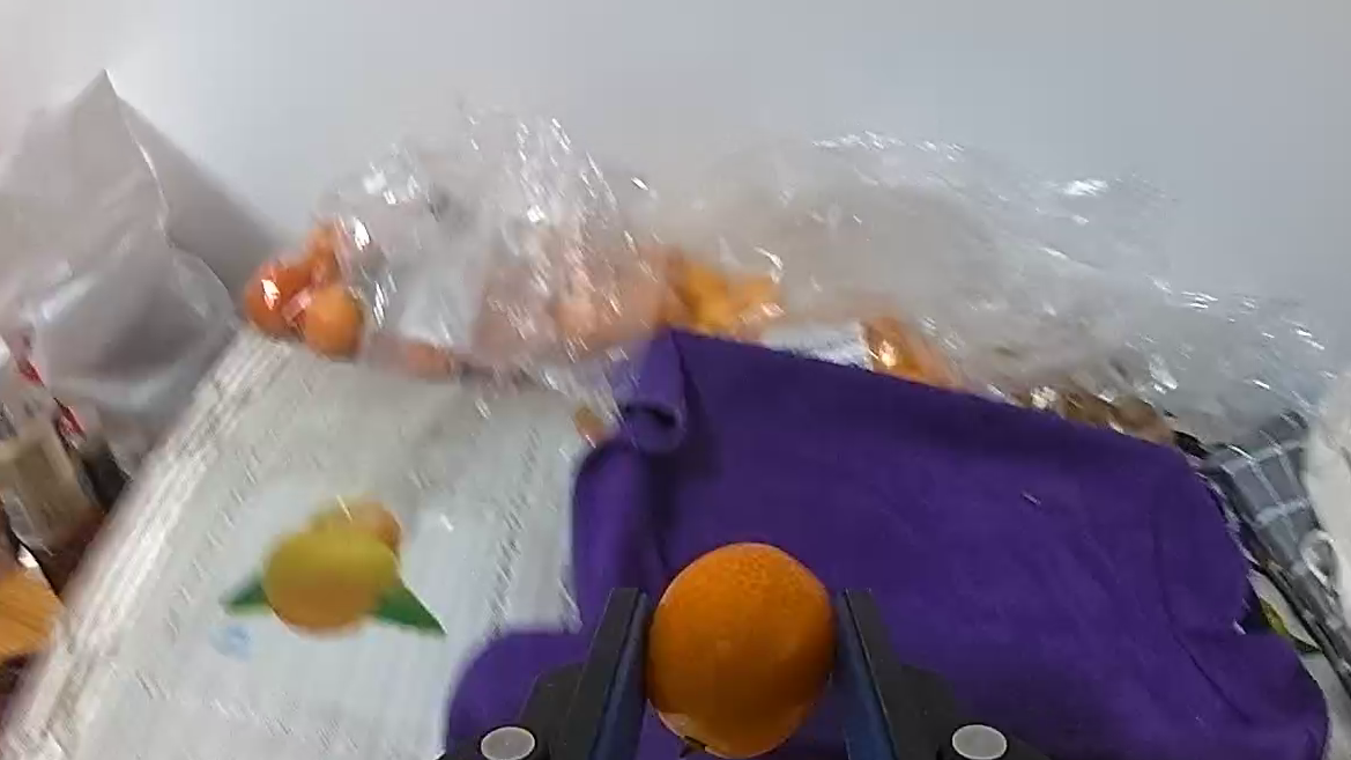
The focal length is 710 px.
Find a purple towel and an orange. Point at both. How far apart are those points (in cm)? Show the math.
Purple towel: at (1062, 567), depth ≈ 32.6 cm
Orange: at (741, 635), depth ≈ 10.3 cm
Difference across the image ≈ 16.6 cm
Depth difference = 32.6 − 10.3 = 22.3 cm
Straight-line distance = √(difference across the image² + depth difference²) = √(16.6² + 22.3²) = 27.8 cm
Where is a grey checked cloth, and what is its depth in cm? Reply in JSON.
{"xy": [1255, 479], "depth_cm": 38.3}
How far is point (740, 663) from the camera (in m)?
0.102
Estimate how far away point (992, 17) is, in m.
0.359
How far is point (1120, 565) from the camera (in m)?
0.336
